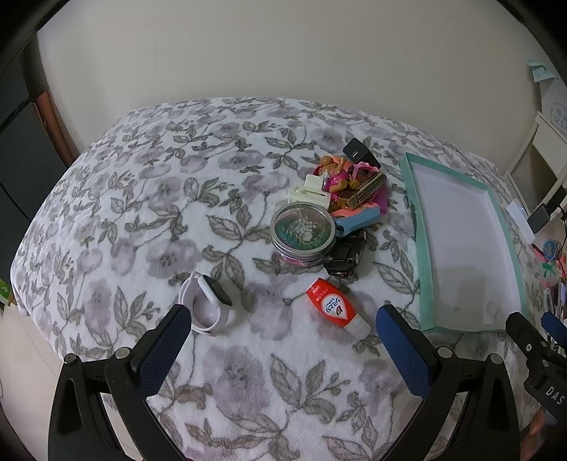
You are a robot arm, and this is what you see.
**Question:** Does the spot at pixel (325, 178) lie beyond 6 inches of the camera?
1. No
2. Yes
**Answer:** 2.

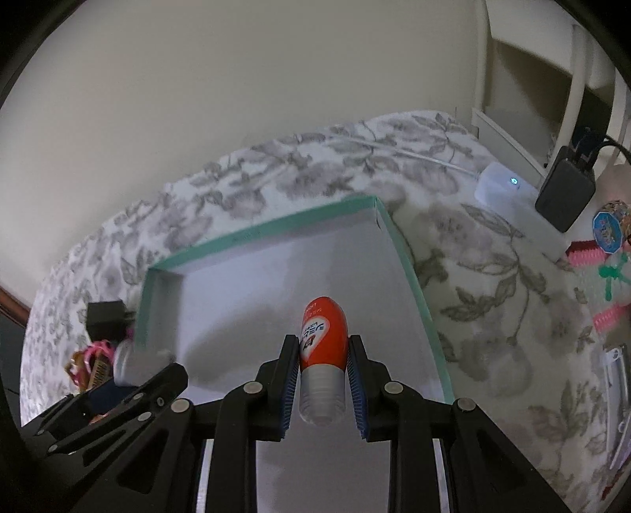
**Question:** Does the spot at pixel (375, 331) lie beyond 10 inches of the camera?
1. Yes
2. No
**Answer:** 2.

